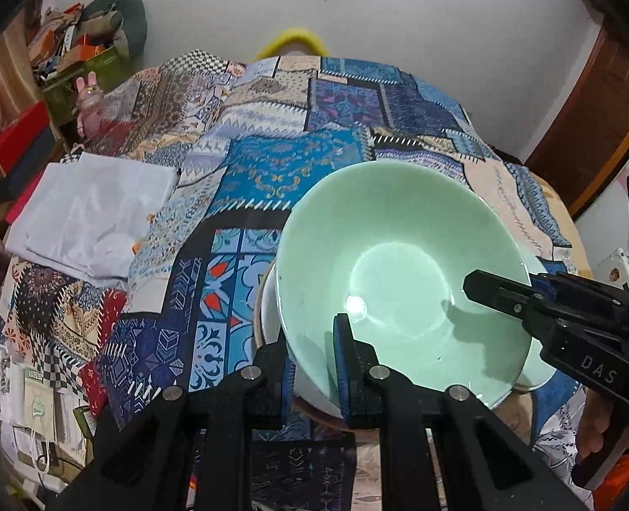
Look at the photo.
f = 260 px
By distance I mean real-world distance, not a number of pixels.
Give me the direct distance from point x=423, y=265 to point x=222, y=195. about 10.0 inches
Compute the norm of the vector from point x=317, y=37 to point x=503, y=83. about 53.6 inches
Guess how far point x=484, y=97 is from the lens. about 52.4 inches
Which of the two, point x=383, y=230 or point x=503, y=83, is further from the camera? point x=503, y=83
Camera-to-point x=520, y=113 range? about 54.4 inches
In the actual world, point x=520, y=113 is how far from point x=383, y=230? about 92.1 inches
